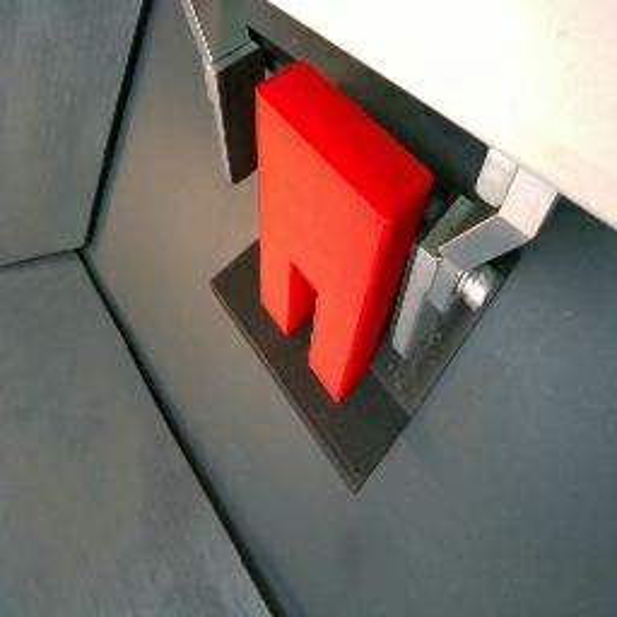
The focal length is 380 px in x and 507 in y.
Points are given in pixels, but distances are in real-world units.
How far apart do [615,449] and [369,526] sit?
122mm

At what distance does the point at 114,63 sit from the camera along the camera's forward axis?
293mm

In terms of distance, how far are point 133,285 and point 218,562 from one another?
0.184 metres

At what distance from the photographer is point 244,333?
0.212m

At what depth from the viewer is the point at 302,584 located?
0.820ft

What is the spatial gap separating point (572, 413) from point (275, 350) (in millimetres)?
139

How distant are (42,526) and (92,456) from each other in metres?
0.048

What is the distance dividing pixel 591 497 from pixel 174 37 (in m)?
0.322

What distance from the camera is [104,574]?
264 millimetres

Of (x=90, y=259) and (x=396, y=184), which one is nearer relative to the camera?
(x=396, y=184)

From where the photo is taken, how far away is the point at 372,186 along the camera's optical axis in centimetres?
11.5

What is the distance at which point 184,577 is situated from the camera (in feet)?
0.859

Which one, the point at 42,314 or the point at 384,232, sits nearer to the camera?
the point at 384,232

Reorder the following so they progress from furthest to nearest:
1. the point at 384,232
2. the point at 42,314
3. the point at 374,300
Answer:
the point at 42,314 → the point at 374,300 → the point at 384,232

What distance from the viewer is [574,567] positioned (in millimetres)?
163

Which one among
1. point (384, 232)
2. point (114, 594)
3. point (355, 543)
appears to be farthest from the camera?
point (114, 594)

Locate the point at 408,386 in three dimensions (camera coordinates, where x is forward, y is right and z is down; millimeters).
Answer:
(191, 54, 30)

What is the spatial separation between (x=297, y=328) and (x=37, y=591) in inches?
9.36

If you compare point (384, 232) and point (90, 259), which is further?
point (90, 259)

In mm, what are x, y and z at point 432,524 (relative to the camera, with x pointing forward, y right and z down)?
(197, 69, 85)

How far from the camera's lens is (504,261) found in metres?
0.155

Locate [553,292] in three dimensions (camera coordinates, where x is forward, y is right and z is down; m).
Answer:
(0.159, 0.108, -0.005)

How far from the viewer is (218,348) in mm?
275
